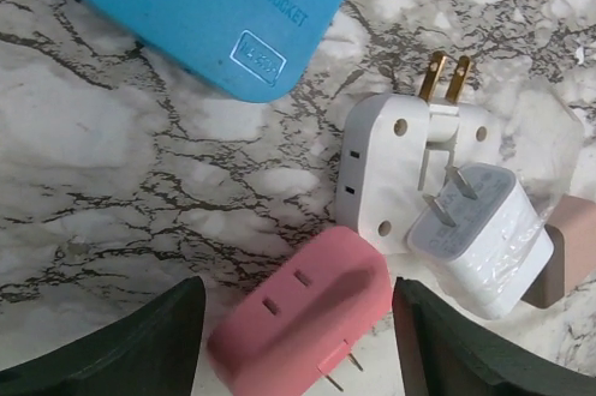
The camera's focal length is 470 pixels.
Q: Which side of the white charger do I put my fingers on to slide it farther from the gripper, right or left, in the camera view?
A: left
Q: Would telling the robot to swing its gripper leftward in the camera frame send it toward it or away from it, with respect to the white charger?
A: away from it
